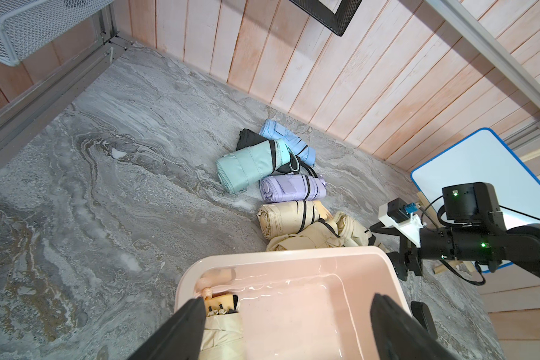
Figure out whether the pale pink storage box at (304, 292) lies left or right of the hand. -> right
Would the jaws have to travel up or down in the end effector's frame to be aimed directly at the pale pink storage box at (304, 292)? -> down
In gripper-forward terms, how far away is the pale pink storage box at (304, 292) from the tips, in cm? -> approx. 19.2 cm
